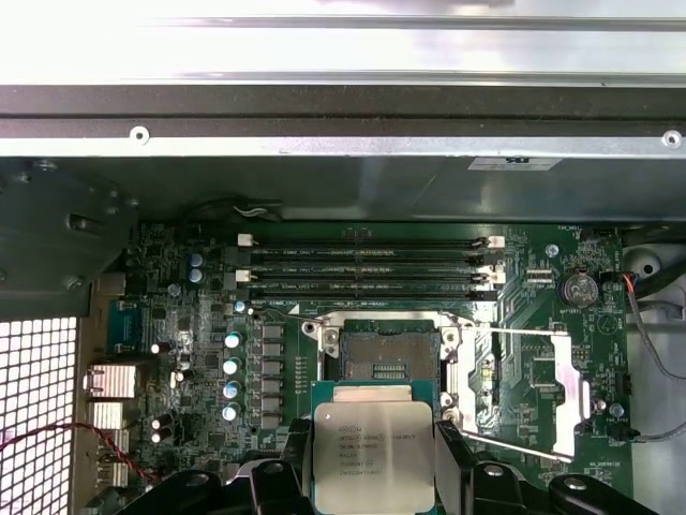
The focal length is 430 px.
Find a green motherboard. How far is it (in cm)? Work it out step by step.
Position in the image: (220, 294)
Edges: (109, 347), (626, 361)
Size in the image = √((626 - 109)² + (361 - 347)²) = 517 px
Actual size ≈ 30.5 cm
Distance from the camera = focal length × actual size / size in the image = 430 × 30.5 / 517 = 25.4 cm
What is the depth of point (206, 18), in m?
0.29
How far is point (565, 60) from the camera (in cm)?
28.4
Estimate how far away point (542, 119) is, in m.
0.11
